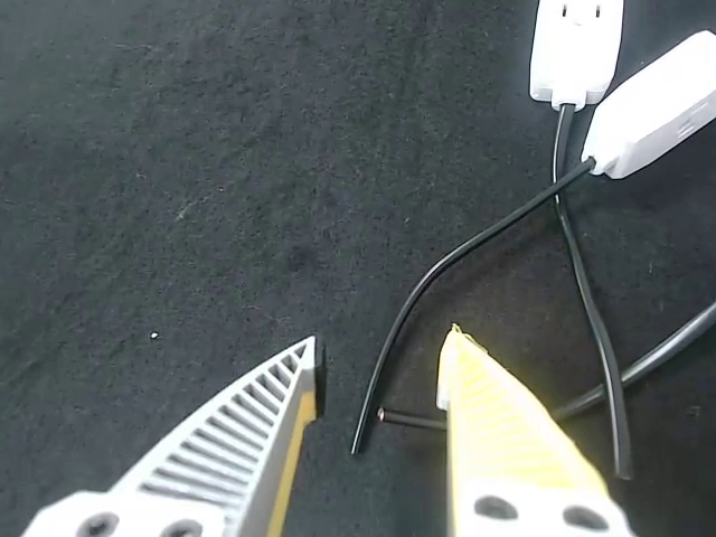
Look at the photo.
range to pixel (650, 292): 17 cm
proximity winner pixel (415, 116) vs pixel (685, 128): pixel (685, 128)
pixel (141, 229) depth estimate: 21 cm
pixel (311, 285) z distance from camera: 19 cm
measured depth of pixel (535, 212): 18 cm
lens-to-pixel (415, 161) distance: 20 cm
